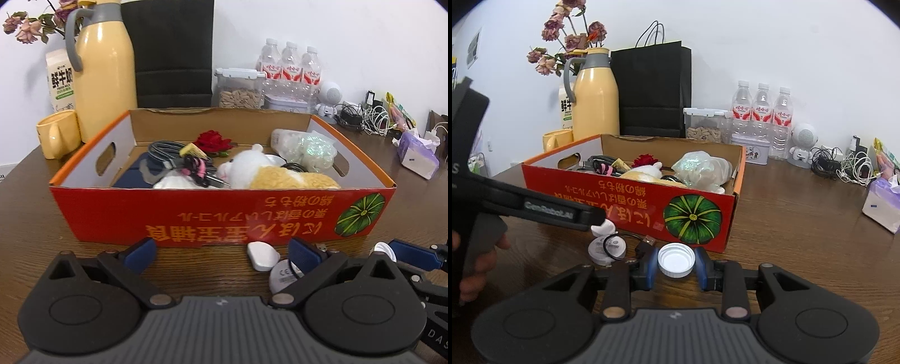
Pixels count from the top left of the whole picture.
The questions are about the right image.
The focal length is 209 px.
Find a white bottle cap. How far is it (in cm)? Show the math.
Position in the image: (676, 256)
Endpoints: (676, 242), (676, 278)
Span in the image = 278 - 242 = 36 px
Actual span ~ 2.3 cm
Distance = focal length * actual span / span in the image = 209 * 2.3 / 36 = 13.4 cm
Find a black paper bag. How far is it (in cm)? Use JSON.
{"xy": [652, 90], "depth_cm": 53.4}
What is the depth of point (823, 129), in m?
0.514
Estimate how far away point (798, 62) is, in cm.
44.7
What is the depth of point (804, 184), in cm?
41.0
